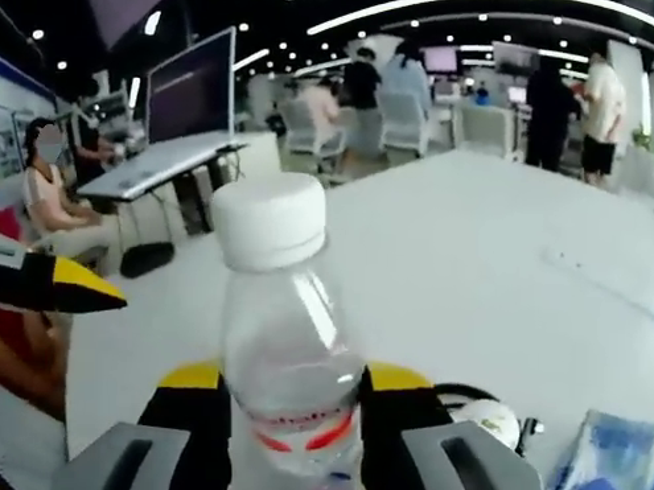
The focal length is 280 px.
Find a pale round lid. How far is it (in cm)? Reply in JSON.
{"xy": [268, 219], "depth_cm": 7.0}
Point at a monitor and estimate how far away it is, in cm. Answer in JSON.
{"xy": [189, 87], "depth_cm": 52.1}
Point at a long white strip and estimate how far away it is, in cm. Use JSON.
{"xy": [259, 54], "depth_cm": 399.1}
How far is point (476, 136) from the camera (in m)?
1.713
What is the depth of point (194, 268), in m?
0.384
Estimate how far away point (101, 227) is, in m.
1.297
